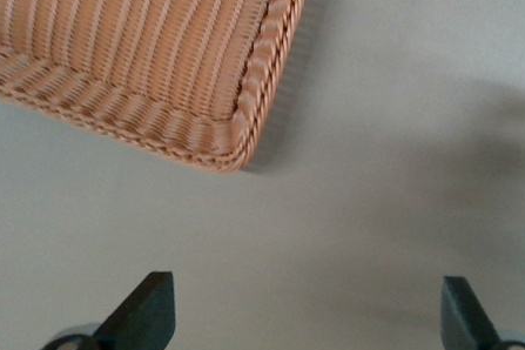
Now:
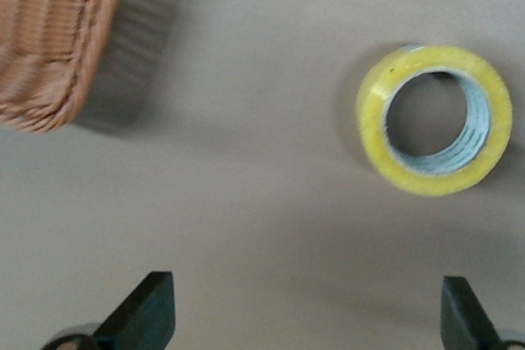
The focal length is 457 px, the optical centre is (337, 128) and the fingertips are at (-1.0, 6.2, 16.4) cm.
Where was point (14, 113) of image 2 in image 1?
[206, 161]
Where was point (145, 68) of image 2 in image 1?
[279, 121]
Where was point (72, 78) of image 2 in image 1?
[249, 134]
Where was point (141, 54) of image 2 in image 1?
[276, 111]
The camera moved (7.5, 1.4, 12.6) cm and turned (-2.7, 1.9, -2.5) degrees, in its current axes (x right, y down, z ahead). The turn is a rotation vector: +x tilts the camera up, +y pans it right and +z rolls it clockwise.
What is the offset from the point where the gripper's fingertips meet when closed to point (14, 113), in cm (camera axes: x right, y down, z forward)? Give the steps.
In image 1: (206, 161)
Lens distortion: small
Corrected for the turn = (206, 161) rotated by (2.7, -1.9, 2.5) degrees = (189, 134)
Disparity in x = 189 - 14 = 175 px
Pixels from centre = 189 - 337 = -148 px
Depth = (focal length · move right - pixels from centre · move ahead) / disparity = (457 · 7.5 - (-148) · 12.6) / 175 = (3427.5 - (-1864.8)) / 175 = 5292.3 / 175 = 30.2 cm
Right of the camera ≈ -21.6 cm
Down from the camera ≈ -1.0 cm
From the fingertips = (right, down, depth) - fingertips = (-21.6, -1.0, 30.2) - (-1.0, 6.2, 16.4) = (-20.6, -7.2, 13.8) cm
Between the fingers? no
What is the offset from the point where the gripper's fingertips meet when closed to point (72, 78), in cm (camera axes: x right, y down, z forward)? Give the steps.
In image 1: (249, 134)
Lens distortion: small
Corrected for the turn = (249, 134) rotated by (2.7, -1.9, 2.5) degrees = (233, 108)
Disparity in x = 233 - 72 = 161 px
Pixels from centre = 233 - 337 = -104 px
Depth = (focal length · move right - pixels from centre · move ahead) / disparity = (457 · 7.5 - (-104) · 12.6) / 161 = (3427.5 - (-1310.4)) / 161 = 4737.9 / 161 = 29.4 cm
Right of the camera ≈ -17.2 cm
Down from the camera ≈ -3.3 cm
From the fingertips = (right, down, depth) - fingertips = (-17.2, -3.3, 29.4) - (-1.0, 6.2, 16.4) = (-16.2, -9.5, 13.0) cm
Between the fingers? no
